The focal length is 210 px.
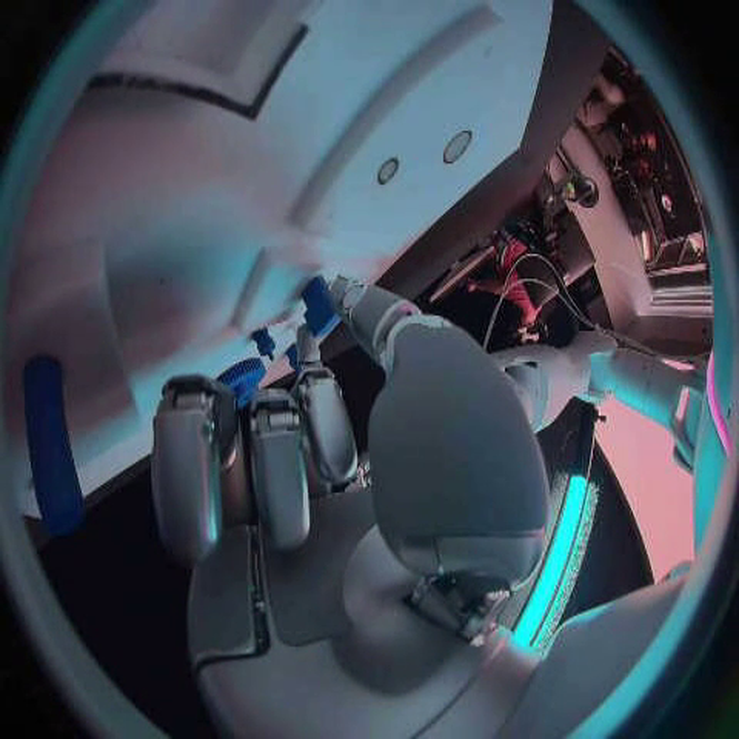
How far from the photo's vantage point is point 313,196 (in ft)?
0.239

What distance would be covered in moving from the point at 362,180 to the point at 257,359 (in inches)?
6.10

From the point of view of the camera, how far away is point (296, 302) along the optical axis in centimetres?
13.6

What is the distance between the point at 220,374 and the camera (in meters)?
0.152

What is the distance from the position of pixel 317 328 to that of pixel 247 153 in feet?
0.289

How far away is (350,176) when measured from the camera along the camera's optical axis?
2.85 inches

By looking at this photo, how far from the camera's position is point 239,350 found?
14.5 centimetres

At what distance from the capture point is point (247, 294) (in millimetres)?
97

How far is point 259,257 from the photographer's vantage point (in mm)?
82

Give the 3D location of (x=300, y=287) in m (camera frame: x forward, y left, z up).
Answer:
(0.125, 0.039, 0.041)

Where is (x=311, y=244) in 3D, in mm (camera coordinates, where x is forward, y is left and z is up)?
(98, 26, 51)

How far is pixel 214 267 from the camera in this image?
68 mm

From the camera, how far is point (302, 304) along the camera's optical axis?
0.474ft

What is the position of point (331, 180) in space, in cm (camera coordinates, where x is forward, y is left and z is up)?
(7.1, 1.2, 6.0)
